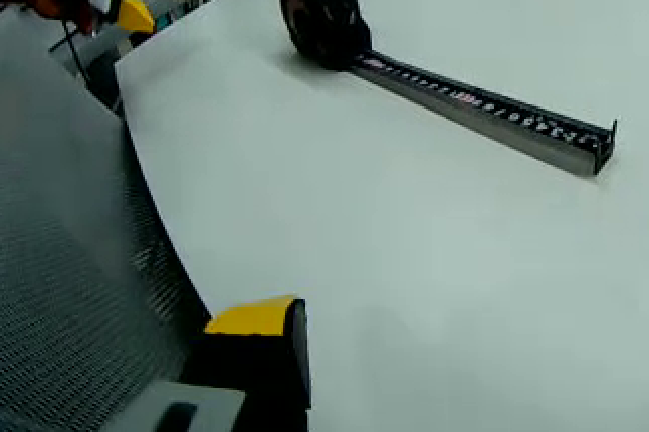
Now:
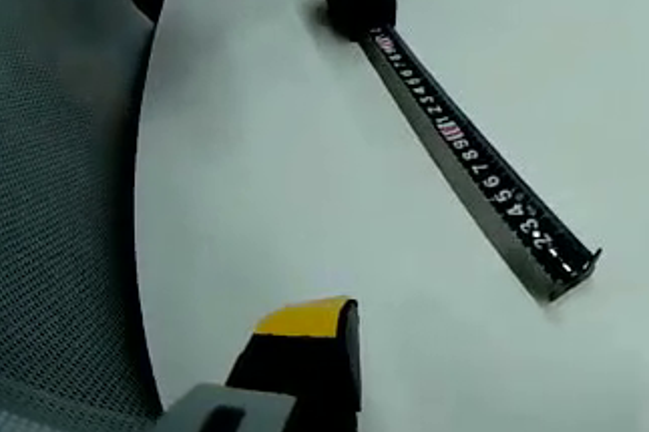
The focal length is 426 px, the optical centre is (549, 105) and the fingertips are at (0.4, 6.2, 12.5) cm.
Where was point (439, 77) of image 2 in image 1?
[433, 71]
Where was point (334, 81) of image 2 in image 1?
[338, 104]
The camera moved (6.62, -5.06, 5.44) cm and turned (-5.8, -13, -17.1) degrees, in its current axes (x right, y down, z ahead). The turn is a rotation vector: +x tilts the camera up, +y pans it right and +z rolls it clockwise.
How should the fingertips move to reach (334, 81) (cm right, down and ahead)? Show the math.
In image 1: (338, 104)
Lens distortion: noticeable, but triangulation still works here
With the camera's turn undone = (338, 104) rotated by (5.8, 13, 17.1) degrees = (460, 19)
Shift in x = 460 - 334 = 126 px
Pixels from centre = 460 - 549 = -89 px
Depth = (focal length · move right - pixels from centre · move ahead) / shift = (426 · 6.62 - (-89) · 5.44) / 126 = (2820.12 - (-484.16)) / 126 = 3304.28 / 126 = 26.2 cm
Right of the camera ≈ -14.5 cm
Down from the camera ≈ -1.6 cm
Offset = (right, down, depth) - fingertips = (-14.5, -1.6, 26.2) - (0.4, 6.2, 12.5) = (-14.9, -7.8, 13.7) cm
If I closed now, would that point be between the fingertips? no
